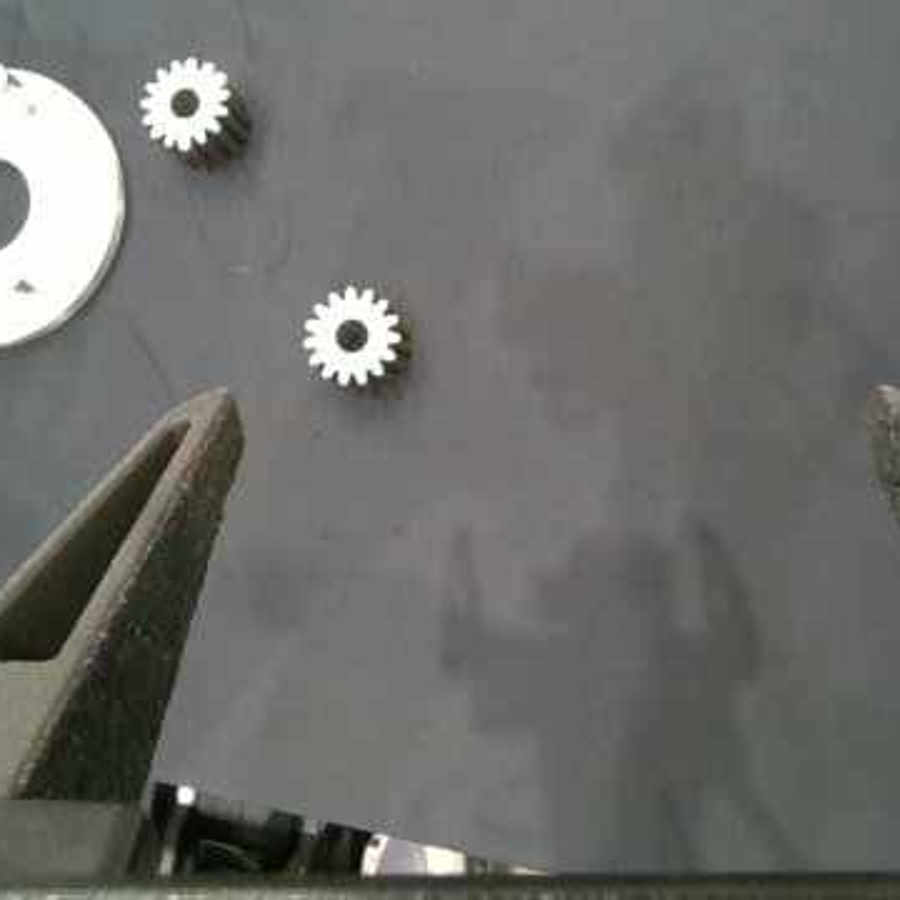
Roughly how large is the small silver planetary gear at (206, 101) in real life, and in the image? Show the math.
Real span ≈ 4.1 cm
Opposite edges: (170, 148), (227, 75)
Span in pixels = √((227 − 170)² + (148 − 75)²) = 93 px
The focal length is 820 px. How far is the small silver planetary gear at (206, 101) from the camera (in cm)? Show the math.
Depth = focal length × real span / span in pixels = 820 × 4.1 / 93 = 36.2 cm
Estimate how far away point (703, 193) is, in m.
0.35
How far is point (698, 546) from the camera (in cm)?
34.1
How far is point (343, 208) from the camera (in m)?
0.37
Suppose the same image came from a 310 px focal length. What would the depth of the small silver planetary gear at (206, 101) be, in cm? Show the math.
Depth = focal length × real span / span in pixels = 310 × 4.1 / 93 = 13.7 cm
